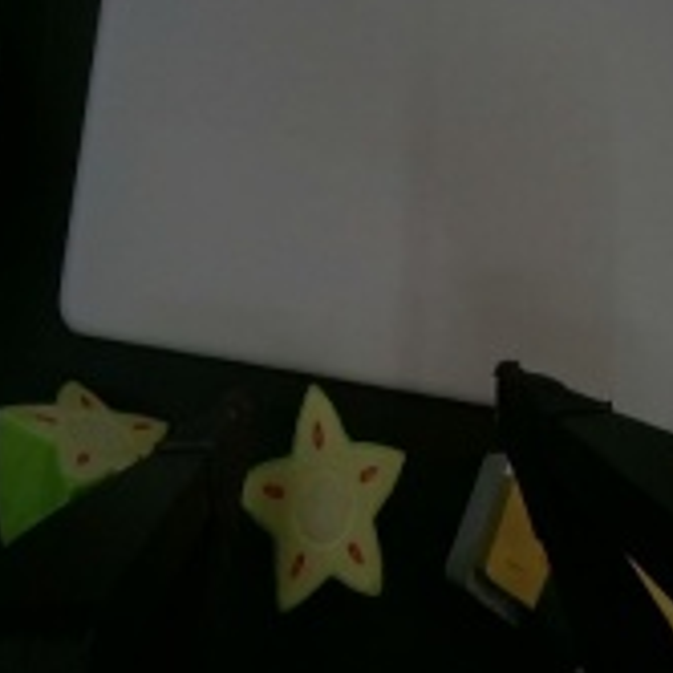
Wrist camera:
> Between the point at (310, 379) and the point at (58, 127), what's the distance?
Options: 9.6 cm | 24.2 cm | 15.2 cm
9.6 cm
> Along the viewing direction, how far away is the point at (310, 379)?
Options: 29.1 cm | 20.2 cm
20.2 cm
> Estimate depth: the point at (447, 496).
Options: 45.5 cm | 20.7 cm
20.7 cm
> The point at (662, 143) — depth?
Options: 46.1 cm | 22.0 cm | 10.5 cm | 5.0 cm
22.0 cm
